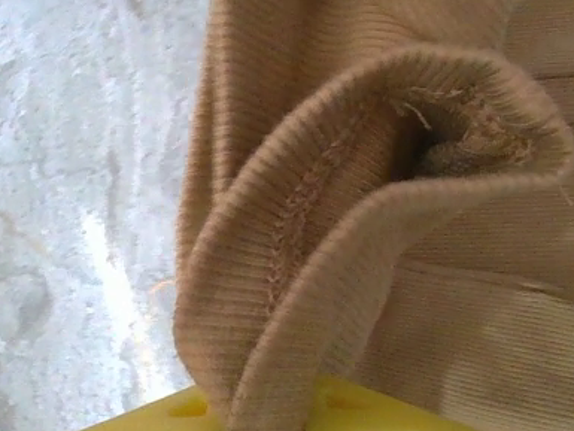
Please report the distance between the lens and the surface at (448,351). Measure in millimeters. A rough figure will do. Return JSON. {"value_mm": 183}
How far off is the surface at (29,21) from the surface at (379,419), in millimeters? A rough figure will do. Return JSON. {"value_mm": 244}
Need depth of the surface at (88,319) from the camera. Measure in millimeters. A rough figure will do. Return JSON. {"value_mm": 220}
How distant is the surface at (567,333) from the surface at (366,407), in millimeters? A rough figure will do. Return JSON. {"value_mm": 120}
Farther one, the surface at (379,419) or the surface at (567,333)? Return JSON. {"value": "surface at (567,333)"}
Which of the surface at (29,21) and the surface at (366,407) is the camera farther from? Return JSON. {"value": "surface at (29,21)"}
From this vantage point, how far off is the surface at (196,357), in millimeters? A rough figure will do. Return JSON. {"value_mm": 72}
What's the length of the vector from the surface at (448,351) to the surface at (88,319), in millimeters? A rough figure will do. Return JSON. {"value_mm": 130}
